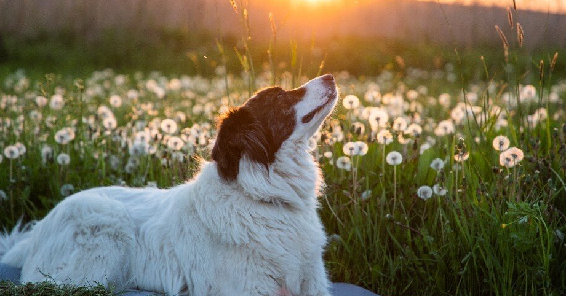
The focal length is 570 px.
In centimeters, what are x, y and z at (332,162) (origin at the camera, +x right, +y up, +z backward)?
(42, -12, -478)

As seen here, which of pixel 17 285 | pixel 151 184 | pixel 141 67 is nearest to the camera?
pixel 17 285

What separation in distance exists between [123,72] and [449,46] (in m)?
11.9

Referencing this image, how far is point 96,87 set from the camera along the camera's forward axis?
9.52 metres

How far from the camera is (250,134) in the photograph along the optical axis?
3.59 meters

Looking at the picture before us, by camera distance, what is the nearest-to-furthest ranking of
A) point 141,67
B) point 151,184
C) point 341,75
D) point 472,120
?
point 151,184 → point 472,120 → point 341,75 → point 141,67

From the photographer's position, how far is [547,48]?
61.0 feet

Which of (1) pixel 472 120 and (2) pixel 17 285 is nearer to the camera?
(2) pixel 17 285

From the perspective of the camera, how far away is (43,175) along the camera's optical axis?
17.7 ft

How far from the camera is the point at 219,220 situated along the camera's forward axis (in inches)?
142

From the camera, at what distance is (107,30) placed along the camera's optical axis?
763 inches

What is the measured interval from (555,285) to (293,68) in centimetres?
252

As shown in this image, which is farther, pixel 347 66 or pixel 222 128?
pixel 347 66

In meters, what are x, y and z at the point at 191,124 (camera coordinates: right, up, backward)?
(-1.17, 0.29, -7.22)

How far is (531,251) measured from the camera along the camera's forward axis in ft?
11.6

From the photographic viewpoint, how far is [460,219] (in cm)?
408

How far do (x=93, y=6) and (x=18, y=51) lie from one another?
15.2 ft

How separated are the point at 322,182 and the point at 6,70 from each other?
12.2m

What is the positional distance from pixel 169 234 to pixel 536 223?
238cm

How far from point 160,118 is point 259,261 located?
412cm

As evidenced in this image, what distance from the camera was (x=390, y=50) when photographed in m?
19.9

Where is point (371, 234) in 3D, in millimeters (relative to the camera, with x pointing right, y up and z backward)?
(669, -655, -4284)

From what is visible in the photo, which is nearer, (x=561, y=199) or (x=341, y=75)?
(x=561, y=199)
